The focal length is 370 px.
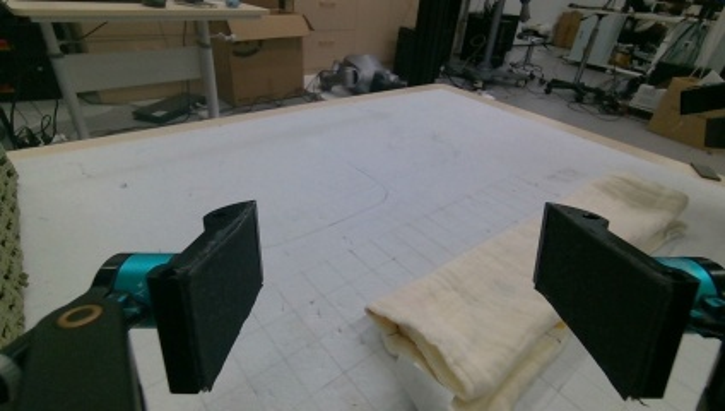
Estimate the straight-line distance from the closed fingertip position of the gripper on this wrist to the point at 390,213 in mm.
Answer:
192

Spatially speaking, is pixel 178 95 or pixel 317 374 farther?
pixel 178 95

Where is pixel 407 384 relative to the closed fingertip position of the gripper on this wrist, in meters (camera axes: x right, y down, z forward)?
(0.010, 0.072, 0.048)

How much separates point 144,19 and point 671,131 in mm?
3065

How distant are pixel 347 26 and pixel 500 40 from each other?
160.6 cm

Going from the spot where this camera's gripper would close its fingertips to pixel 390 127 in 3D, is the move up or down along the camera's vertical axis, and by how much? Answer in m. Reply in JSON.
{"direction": "up", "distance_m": 0.103}

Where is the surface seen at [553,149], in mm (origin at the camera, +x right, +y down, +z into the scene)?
(234, -66, 450)

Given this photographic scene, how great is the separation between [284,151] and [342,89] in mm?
2316

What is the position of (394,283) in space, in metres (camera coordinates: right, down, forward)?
(0.021, 0.050, 0.236)

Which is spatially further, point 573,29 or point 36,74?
point 573,29

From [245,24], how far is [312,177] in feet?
6.773

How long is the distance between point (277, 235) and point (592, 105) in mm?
3539

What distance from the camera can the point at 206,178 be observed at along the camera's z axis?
32.6 cm

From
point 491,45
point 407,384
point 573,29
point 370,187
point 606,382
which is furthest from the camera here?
point 573,29

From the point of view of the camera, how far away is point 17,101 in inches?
83.03

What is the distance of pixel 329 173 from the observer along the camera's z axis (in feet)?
1.155

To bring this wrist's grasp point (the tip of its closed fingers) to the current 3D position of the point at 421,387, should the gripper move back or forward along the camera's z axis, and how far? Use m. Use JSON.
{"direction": "forward", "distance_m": 0.045}

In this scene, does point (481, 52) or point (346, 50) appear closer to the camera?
point (346, 50)

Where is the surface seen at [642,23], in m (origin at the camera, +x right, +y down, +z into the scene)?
(2.733, -1.758, 3.572)

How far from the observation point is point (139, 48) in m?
2.094

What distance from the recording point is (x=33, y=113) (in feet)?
6.466

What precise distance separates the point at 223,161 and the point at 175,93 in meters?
2.243

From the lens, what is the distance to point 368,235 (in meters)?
0.276

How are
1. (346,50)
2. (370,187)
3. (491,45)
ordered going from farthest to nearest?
(491,45) > (346,50) > (370,187)

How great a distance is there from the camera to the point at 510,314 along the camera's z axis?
0.649 feet

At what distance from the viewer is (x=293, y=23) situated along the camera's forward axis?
223.9cm

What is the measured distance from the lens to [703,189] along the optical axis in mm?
401
